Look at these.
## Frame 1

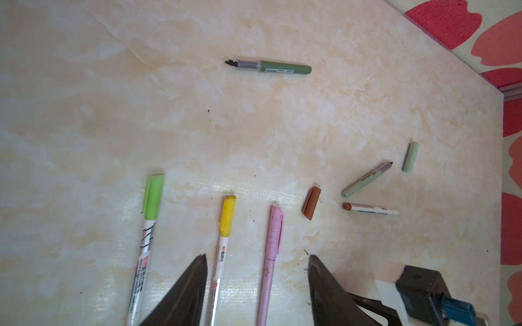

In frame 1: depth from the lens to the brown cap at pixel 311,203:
248 mm.
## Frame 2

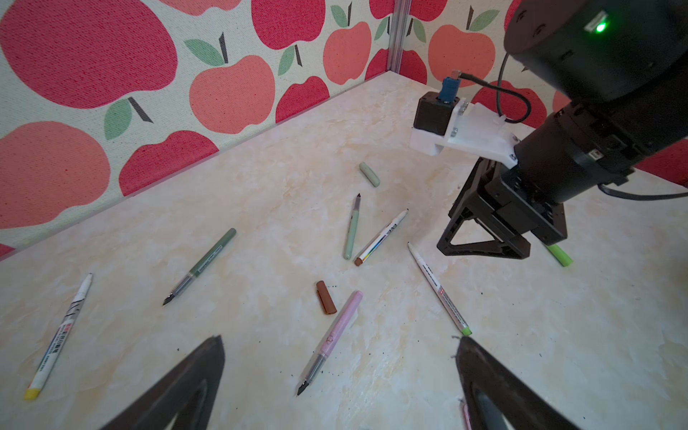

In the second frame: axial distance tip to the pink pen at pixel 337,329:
132 mm.
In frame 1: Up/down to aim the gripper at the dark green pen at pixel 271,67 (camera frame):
Up.
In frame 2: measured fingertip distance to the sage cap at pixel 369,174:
374 mm.
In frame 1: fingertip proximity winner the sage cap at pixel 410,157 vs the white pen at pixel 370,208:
The white pen.
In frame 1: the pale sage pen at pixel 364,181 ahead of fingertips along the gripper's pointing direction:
179 mm.
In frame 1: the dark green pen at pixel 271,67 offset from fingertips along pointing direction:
196 mm.
